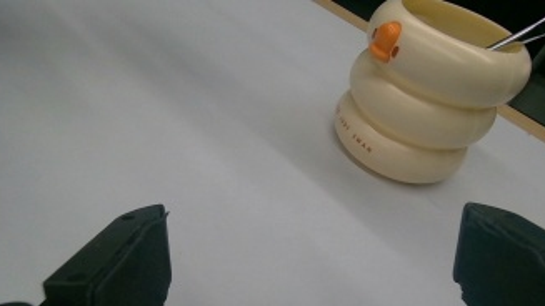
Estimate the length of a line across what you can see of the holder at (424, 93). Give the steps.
Physical size ≈ 9.6 cm
Edge pixels: (355, 59), (490, 125)
Size in pixels = sqrt((490 - 355)^2 + (125 - 59)^2) = 150 px
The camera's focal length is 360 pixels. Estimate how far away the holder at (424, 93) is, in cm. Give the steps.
Depth = focal length * physical size / size in pixels = 360 * 9.6 / 150 = 23.0 cm
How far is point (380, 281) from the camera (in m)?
0.199
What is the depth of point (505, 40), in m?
0.216
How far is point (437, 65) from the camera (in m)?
0.198
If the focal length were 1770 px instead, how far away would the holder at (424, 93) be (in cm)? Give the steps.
Depth = focal length * physical size / size in pixels = 1770 * 9.6 / 150 = 113.3 cm
